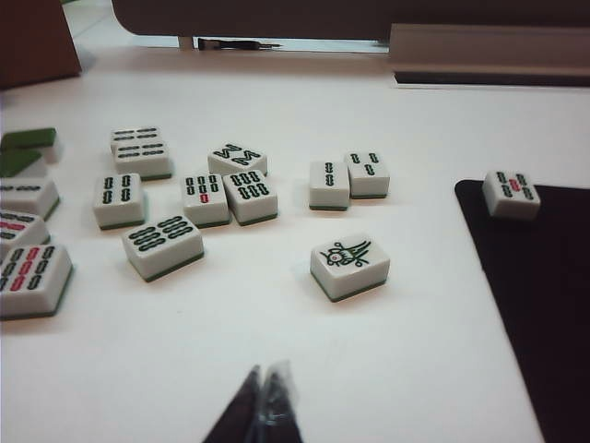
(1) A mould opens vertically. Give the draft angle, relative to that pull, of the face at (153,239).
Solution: About 89°
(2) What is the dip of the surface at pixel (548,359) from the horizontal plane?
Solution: About 1°
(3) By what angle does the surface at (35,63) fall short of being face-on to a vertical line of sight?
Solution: About 83°
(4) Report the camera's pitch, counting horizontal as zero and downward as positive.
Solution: About 38°
